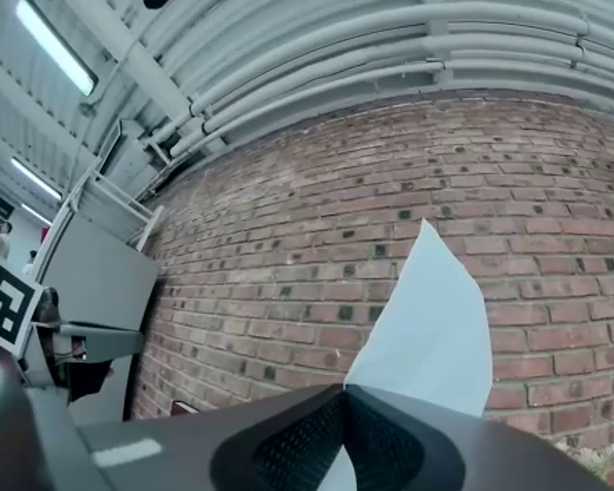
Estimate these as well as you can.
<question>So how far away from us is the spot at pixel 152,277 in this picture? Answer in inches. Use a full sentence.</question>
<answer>In camera coordinates, the spot at pixel 152,277 has a depth of 37.6in.</answer>
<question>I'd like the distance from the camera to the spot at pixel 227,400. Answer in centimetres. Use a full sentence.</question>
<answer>Seen from the camera, the spot at pixel 227,400 lies at a depth of 50.2cm.</answer>
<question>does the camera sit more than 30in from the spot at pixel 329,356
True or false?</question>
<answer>False.</answer>
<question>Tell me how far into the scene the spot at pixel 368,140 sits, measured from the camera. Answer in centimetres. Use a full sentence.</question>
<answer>Measured from the camera, the spot at pixel 368,140 is 83.1cm away.</answer>
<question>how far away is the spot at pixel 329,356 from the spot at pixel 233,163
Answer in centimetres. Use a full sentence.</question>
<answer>The straight-line distance between the spot at pixel 233,163 and the spot at pixel 329,356 is 137.4cm.</answer>
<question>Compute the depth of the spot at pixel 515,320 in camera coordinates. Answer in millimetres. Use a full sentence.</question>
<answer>The spot at pixel 515,320 is at a depth of 278mm.</answer>
